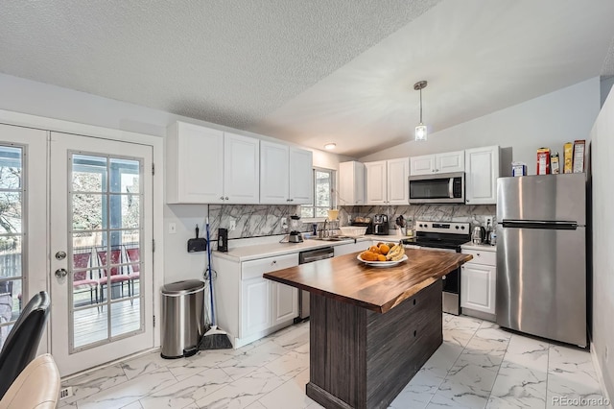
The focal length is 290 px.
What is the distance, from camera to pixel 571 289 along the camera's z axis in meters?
2.70

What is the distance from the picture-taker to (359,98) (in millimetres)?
3037

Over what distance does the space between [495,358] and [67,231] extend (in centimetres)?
375

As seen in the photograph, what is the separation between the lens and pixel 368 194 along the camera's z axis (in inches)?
187

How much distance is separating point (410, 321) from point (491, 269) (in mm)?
1673

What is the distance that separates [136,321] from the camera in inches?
103

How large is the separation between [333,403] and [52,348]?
216cm

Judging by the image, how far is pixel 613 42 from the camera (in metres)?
2.48

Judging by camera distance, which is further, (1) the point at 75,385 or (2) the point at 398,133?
(2) the point at 398,133

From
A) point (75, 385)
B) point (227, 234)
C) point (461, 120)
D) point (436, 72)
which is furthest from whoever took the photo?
point (461, 120)

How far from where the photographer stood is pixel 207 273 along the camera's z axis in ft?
10.0

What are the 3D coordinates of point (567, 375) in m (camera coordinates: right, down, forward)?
(2.07, 1.36, 2.27)

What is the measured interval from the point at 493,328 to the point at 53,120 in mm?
4562

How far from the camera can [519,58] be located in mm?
2580

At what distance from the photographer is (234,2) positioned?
63.9 inches

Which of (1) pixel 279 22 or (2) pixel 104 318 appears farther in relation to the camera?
(2) pixel 104 318

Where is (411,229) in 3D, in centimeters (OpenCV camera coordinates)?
(166, 40, 454)

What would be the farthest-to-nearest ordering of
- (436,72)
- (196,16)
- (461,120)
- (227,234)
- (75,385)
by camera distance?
(461,120), (227,234), (436,72), (75,385), (196,16)

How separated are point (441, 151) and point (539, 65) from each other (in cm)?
160

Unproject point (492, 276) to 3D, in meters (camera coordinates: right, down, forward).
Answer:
(2.12, 0.81, 3.25)

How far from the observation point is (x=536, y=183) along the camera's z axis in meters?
2.83

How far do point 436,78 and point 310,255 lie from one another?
227 cm

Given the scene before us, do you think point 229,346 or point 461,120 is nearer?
point 229,346
